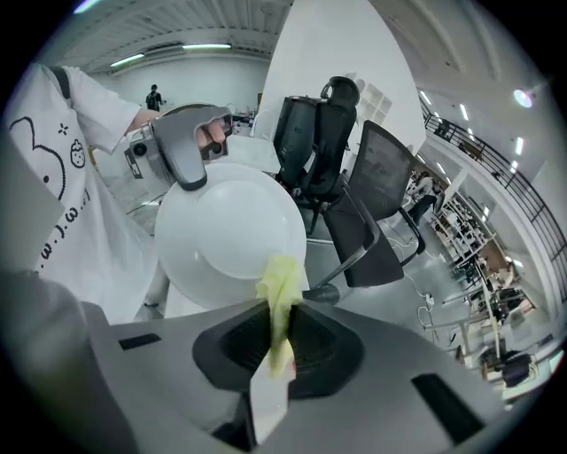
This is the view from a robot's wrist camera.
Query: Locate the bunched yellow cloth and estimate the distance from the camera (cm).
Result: (x=279, y=293), 8 cm
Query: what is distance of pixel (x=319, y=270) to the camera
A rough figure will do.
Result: Roughly 106 cm.
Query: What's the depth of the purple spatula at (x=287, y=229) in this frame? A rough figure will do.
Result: No purple spatula in this image.
